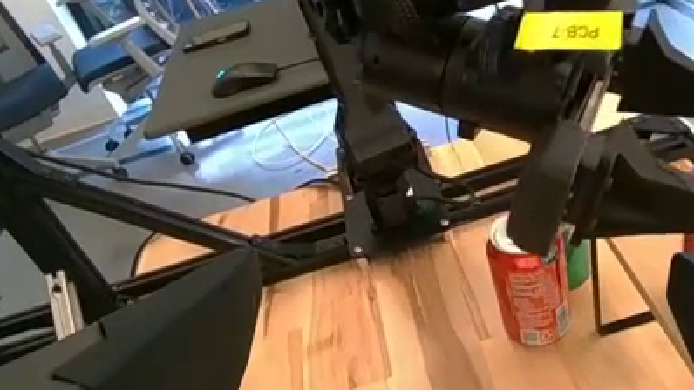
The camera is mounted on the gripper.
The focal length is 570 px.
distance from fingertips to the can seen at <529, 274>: 37 centimetres
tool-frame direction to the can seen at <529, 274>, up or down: down
